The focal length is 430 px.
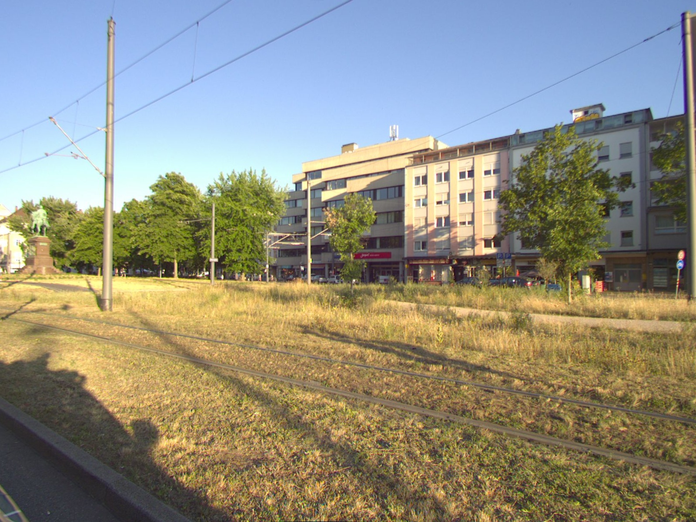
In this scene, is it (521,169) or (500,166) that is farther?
(500,166)

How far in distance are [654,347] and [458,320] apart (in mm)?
4763

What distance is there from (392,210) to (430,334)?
6009cm

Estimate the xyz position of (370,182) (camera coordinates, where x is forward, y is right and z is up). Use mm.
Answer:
(72320, 3698, 12691)

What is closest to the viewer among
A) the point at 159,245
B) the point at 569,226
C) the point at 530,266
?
the point at 569,226

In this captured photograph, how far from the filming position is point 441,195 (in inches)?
2310

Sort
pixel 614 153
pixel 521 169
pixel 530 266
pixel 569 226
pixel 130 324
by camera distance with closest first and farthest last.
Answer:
pixel 130 324 < pixel 569 226 < pixel 521 169 < pixel 614 153 < pixel 530 266

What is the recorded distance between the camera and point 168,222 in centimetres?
6316

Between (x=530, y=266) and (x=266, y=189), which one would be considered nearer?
(x=530, y=266)

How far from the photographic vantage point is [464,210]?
5669cm

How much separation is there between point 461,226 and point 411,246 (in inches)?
300

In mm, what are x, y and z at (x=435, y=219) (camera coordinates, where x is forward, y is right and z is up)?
(59412, 11744, 5373)

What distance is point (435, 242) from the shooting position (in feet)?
194

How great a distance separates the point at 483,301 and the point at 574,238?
431 cm

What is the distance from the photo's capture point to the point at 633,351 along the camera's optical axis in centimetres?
856

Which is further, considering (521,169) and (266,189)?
(266,189)

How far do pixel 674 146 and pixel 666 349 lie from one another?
33.8m

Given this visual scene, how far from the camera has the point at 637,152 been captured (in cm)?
4564

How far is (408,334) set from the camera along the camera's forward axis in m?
10.7

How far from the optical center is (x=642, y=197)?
45.2 m

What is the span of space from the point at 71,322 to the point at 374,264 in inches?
2631

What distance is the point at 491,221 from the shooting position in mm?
54548

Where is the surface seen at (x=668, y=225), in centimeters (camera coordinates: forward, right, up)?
(4459, 3130, 343)
